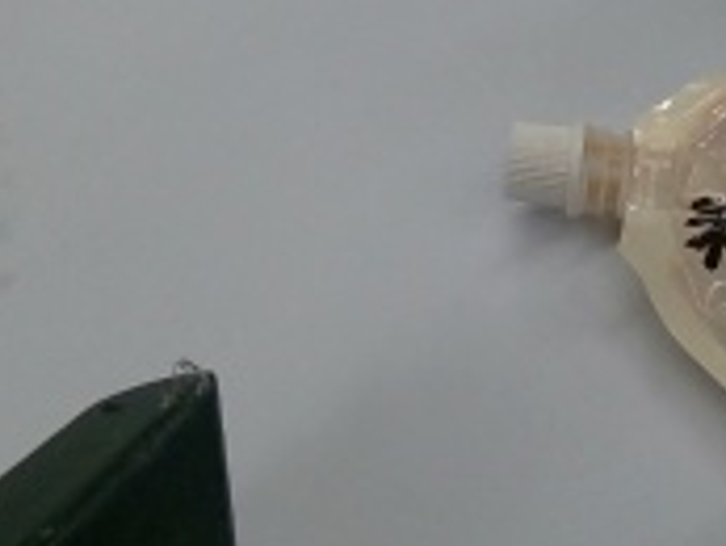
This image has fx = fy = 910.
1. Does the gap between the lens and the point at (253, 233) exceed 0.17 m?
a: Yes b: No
a
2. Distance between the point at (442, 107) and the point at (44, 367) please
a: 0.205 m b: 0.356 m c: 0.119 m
c
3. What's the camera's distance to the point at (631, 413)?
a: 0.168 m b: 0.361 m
a
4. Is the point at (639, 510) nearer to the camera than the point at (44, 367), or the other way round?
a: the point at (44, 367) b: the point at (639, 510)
b
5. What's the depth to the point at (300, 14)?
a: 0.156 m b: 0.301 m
b
